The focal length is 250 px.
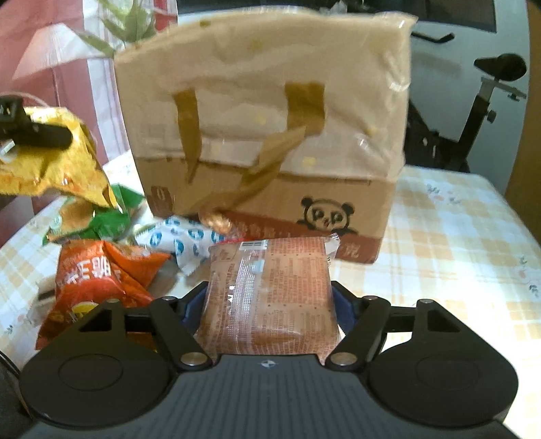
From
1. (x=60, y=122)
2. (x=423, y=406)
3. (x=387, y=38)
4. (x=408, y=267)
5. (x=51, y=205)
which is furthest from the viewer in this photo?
(x=51, y=205)

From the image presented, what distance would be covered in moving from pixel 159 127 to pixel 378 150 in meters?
0.203

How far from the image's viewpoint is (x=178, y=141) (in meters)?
0.229

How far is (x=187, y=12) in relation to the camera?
2.770 feet

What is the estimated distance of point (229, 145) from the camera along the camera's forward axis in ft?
0.676

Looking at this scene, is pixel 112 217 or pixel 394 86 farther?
pixel 112 217

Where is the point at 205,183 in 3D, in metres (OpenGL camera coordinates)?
(-0.062, 0.035, -0.239)

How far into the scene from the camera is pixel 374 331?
68 millimetres

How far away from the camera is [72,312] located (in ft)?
0.445

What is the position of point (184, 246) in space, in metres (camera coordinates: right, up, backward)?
(-0.081, -0.026, -0.230)

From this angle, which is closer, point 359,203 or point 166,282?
point 359,203

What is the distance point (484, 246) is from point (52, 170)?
17.09 inches

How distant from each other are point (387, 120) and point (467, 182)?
0.347 metres

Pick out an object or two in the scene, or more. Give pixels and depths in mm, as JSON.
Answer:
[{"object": "cardboard box", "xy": [271, 189], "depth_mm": 219}, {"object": "orange-checked floral tablecloth", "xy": [452, 237], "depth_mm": 244}]

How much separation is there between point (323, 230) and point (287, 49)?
151 mm

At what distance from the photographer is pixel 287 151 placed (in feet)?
0.615

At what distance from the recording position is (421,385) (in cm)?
4.0

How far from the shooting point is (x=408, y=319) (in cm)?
7.7
